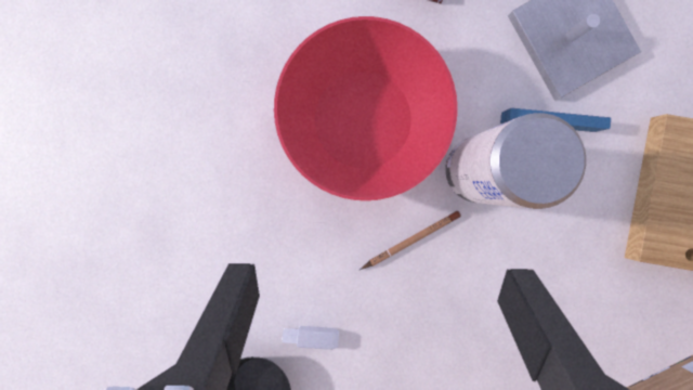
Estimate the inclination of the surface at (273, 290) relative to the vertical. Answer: 90 deg
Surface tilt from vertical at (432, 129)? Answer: 31 deg
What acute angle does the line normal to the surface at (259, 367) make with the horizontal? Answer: 90 deg
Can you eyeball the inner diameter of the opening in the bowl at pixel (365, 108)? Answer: 15.1 cm
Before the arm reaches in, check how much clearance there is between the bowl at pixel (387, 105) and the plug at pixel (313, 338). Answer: 14.0 cm
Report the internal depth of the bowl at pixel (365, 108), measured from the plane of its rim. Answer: 4.9 cm
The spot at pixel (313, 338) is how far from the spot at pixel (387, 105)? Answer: 24.0 cm
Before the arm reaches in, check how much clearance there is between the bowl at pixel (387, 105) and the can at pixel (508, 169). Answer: 1.4 cm
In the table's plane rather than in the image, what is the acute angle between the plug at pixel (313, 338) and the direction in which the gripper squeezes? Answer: 3 deg
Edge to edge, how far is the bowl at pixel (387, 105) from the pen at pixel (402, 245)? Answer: 6.3 cm
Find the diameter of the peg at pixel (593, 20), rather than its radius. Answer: 1.2 cm
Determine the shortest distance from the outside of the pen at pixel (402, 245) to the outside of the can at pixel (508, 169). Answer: 1.3 cm
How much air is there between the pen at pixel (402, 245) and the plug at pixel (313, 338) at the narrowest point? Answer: 6.4 cm
